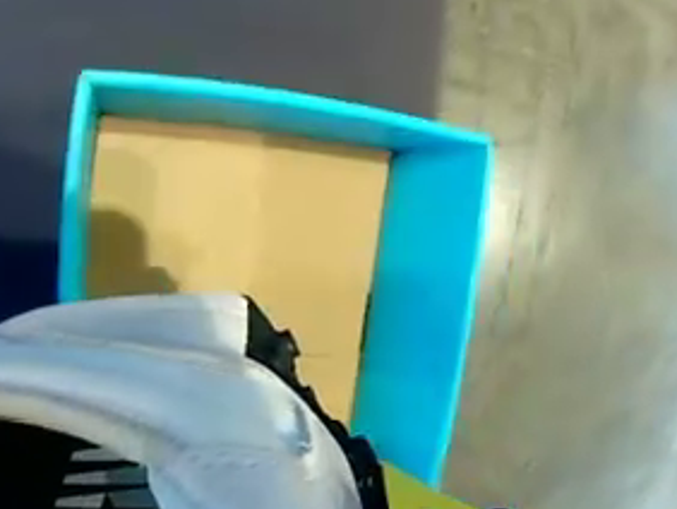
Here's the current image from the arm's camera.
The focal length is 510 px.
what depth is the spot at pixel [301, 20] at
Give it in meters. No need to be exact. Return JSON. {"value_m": 0.44}
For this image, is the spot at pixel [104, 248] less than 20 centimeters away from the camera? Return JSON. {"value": false}
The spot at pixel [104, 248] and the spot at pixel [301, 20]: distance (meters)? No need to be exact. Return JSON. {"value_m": 0.27}
